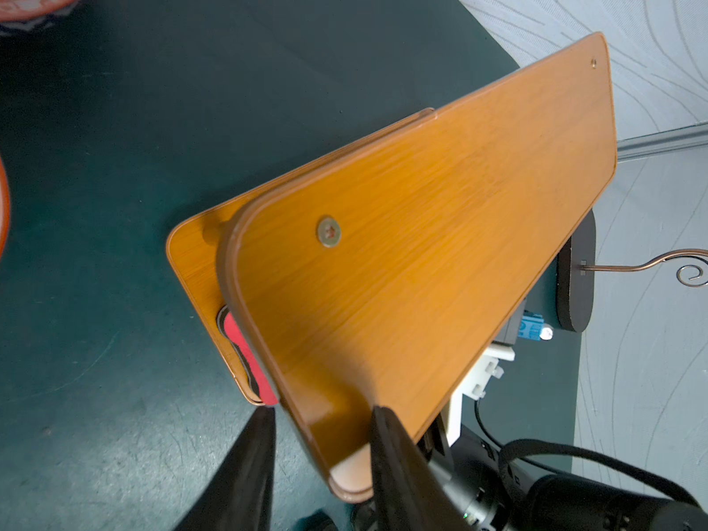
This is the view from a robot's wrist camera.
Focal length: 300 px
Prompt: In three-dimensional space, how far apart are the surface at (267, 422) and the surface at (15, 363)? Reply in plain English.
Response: That's roughly 15.4 cm.

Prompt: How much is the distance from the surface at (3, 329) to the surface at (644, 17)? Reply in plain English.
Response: ~66.9 cm

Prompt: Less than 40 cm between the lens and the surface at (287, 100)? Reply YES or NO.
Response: YES

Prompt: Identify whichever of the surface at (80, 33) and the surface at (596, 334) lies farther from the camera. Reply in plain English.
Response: The surface at (596, 334) is more distant.

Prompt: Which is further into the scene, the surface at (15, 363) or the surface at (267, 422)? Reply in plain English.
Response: The surface at (15, 363).

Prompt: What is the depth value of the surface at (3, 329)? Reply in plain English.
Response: Roughly 13.2 cm from the viewpoint.

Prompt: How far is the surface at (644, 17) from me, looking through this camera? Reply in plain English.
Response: About 39.5 cm.

